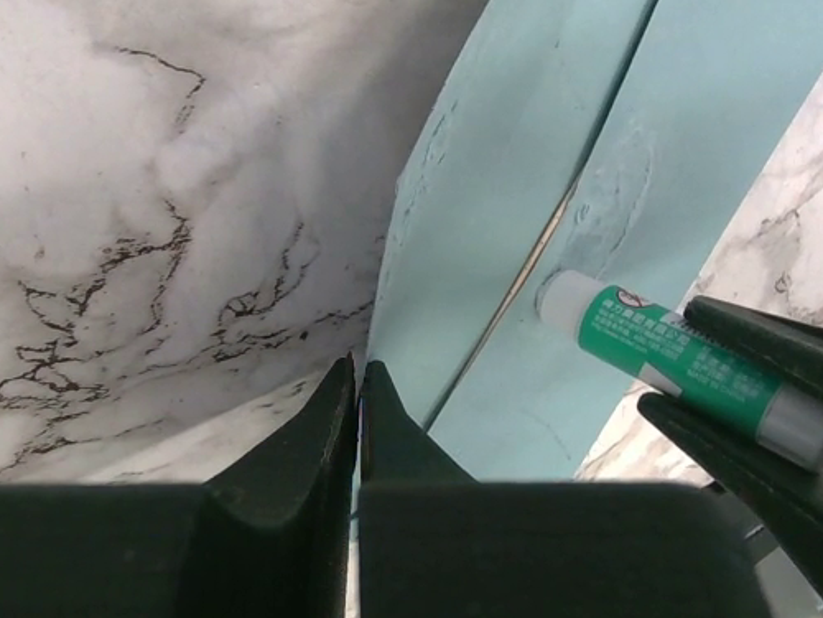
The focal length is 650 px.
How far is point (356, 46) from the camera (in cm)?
12.2
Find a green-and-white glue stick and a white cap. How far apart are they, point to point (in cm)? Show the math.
Green-and-white glue stick: pixel (627, 332), depth: about 15.9 cm
White cap: pixel (567, 295), depth: about 17.3 cm
Gap in the image plane: about 1.4 cm
Depth gap = 17.3 - 15.9 = 1.4 cm
Total distance = sqrt(gap in the image plane^2 + depth gap^2) = sqrt(1.4^2 + 1.4^2) = 2.0 cm
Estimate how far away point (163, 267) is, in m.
0.123
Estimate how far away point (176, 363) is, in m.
0.135
